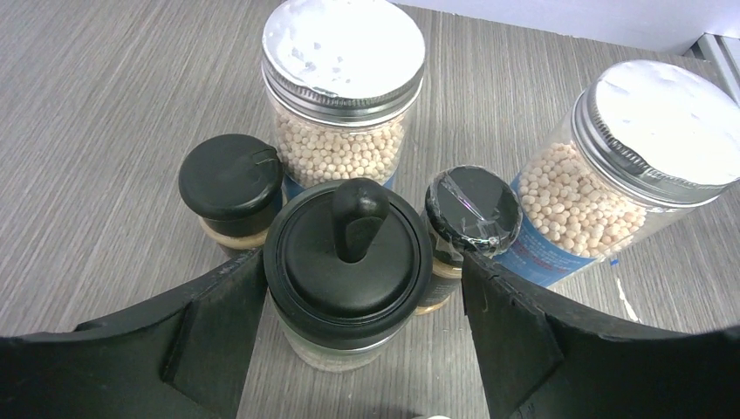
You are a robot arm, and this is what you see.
Question: Distance from the jaw tips to the small black-capped jar @ x=229, y=181 along the approach axis? Round it. Answer in a sentence.
Answer: Projected onto the approach axis, the distance from the fingertips to the small black-capped jar @ x=229, y=181 comes to 0.02 metres.

Question: Sideways distance, fingertips to the small black-capped jar @ x=229, y=181? Round it. Answer in a sentence.
Answer: Taken left-right from the claw, the small black-capped jar @ x=229, y=181 is located 0.05 metres left.

Question: Which is nearer the gripper: the black-lidded jar @ x=347, y=248, or the knob handle? Answer in a sentence.
Answer: Of the black-lidded jar @ x=347, y=248 and the knob handle, the fingers are closer to the black-lidded jar.

